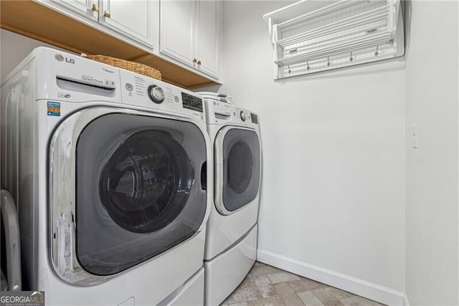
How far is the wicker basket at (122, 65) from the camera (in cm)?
100.7
